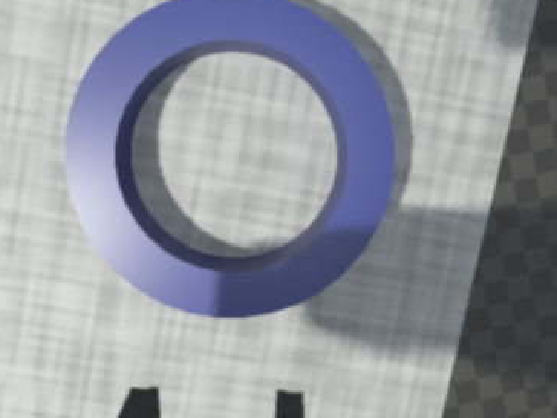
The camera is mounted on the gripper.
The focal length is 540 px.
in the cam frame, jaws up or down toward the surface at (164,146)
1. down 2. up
2.
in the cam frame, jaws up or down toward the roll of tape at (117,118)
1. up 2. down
1.
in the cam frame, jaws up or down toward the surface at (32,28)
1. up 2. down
1.
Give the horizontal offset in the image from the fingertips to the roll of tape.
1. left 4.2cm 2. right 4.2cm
1.
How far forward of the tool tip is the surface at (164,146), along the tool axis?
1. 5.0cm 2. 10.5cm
2.
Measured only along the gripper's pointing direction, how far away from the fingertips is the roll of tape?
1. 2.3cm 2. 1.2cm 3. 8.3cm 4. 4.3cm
3.
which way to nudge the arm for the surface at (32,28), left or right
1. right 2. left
2.
